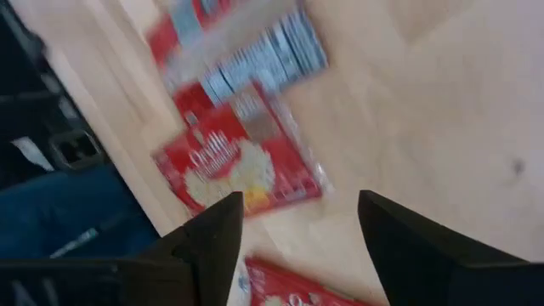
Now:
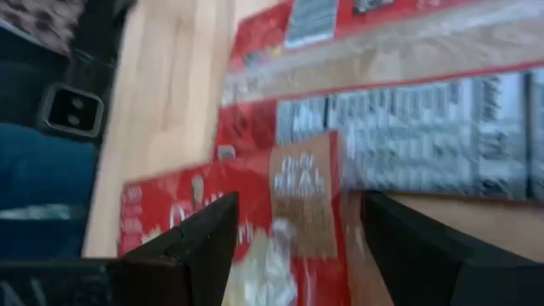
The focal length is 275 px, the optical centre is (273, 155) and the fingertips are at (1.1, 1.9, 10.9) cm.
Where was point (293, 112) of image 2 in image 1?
[208, 81]
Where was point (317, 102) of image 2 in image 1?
[215, 71]
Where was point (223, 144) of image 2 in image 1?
[186, 113]
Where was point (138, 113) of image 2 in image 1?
[117, 122]
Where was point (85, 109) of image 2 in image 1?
[81, 144]
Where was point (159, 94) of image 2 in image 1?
[124, 104]
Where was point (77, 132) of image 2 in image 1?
[90, 159]
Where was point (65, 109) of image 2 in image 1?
[71, 150]
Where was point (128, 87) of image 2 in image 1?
[95, 110]
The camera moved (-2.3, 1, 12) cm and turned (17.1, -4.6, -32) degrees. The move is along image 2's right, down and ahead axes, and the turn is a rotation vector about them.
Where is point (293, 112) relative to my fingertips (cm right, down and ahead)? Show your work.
In image 1: (208, 81)
Lens distortion: small
Without the rotation = (208, 81) rotated by (-17.1, 4.6, 32) degrees = (257, 145)
Shift in x = 257 - 293 = -36 px
Pixels from centre = 257 - 273 = -16 px
Depth = (focal length · move right - pixels from centre · move ahead) / shift = (275 · (-2.3) - (-16) · 12) / (-36) = (-632.5 - (-192)) / (-36) = -440.5 / (-36) = 12.2 cm
Right of the camera = (x - centre x) · depth / focal length = (293 - 273) · 12.2 / 275 = 0.9 cm
Down from the camera = (y - centre y) · depth / focal length = (112 - 155) · 12.2 / 275 = -1.9 cm
Offset = (right, down, depth) - fingertips = (0.9, -1.9, 12.2) - (1.1, 1.9, 10.9) = (-0.2, -3.8, 1.3) cm
Would the fingertips close on that exact spot? no
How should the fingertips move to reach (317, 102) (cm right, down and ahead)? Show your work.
In image 1: (215, 71)
Lens distortion: small
Without the rotation = (215, 71) rotated by (-17.1, 4.6, 32) degrees = (268, 141)
Shift in x = 268 - 317 = -49 px
Pixels from centre = 268 - 273 = -5 px
Depth = (focal length · move right - pixels from centre · move ahead) / shift = (275 · (-2.3) - (-5) · 12) / (-49) = (-632.5 - (-60)) / (-49) = -572.5 / (-49) = 11.7 cm
Right of the camera = (x - centre x) · depth / focal length = (317 - 273) · 11.7 / 275 = 1.9 cm
Down from the camera = (y - centre y) · depth / focal length = (102 - 155) · 11.7 / 275 = -2.3 cm
Offset = (right, down, depth) - fingertips = (1.9, -2.3, 11.7) - (1.1, 1.9, 10.9) = (0.8, -4.2, 0.8) cm
Would the fingertips close on that exact spot? no
